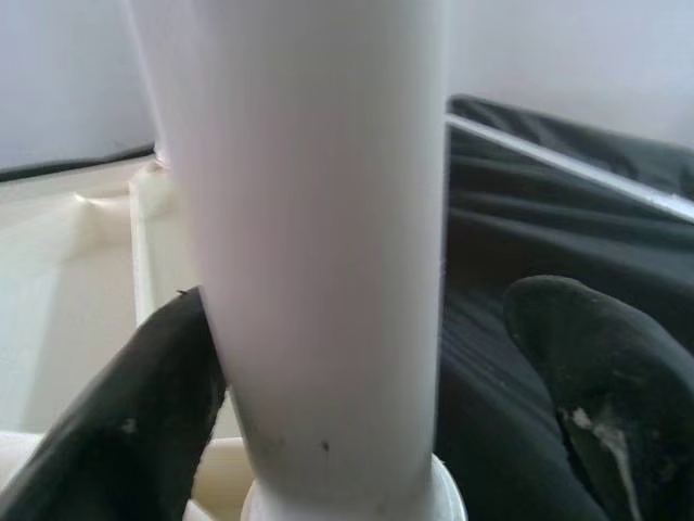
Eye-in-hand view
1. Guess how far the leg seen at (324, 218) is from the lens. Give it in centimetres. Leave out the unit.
5.4
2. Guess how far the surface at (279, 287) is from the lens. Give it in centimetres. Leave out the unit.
5.8
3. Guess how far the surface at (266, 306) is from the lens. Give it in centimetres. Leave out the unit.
6.0
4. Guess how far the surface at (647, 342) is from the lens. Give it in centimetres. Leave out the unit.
6.4
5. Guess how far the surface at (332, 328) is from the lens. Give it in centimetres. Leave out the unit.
6.0
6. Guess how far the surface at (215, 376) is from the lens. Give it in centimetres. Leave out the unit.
7.2
